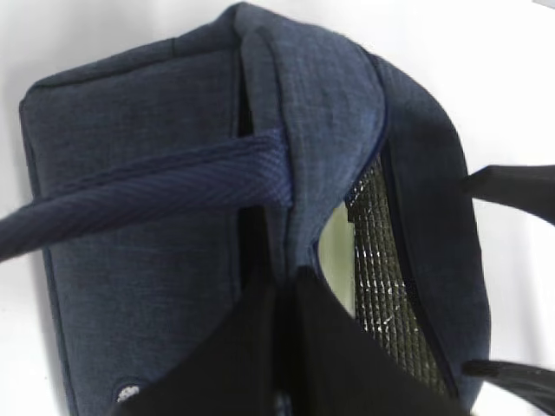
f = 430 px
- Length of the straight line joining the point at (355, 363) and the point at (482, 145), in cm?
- Close to 48.4 centimetres.
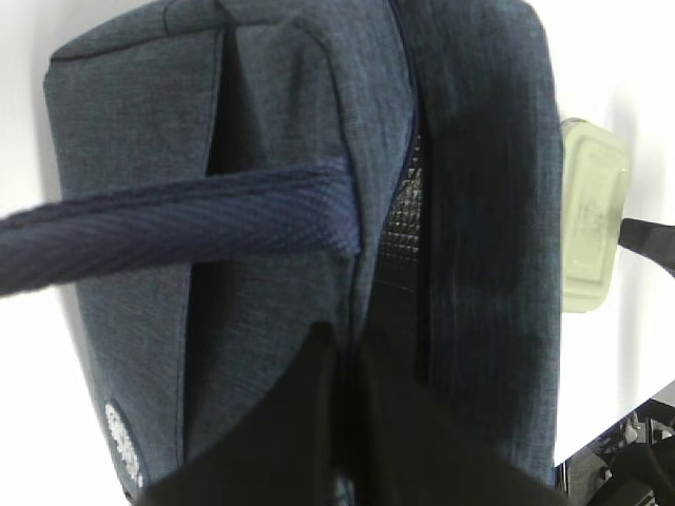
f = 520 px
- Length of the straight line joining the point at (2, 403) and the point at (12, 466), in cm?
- Close to 3.3 centimetres.
